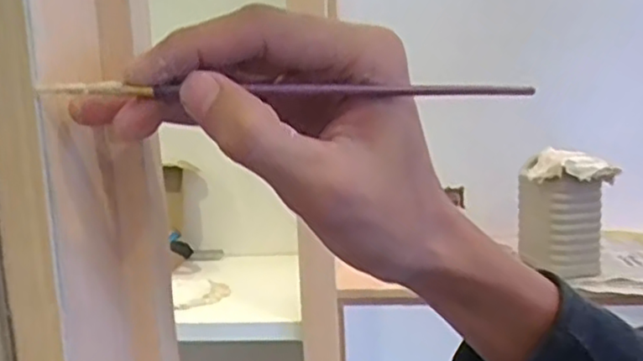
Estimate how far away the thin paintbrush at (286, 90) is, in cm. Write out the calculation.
Edge pixels: (37, 87), (534, 93)
Physical span parallel to the image plane ~ 16.2 cm
Span in pixels = sqrt((534 - 37)**2 + (93 - 87)**2) = 497 px
Focal length ~ 670 px
Depth = focal length * physical span / span in pixels = 670 * 16.2 / 497 = 21.8 cm
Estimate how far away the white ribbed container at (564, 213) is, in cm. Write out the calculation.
Edge pixels: (566, 150), (566, 279)
Physical span parallel to the image plane ~ 25.7 cm
Span in pixels = 279 - 150 = 129 px
Depth = focal length * physical span / span in pixels = 670 * 25.7 / 129 = 133.5 cm
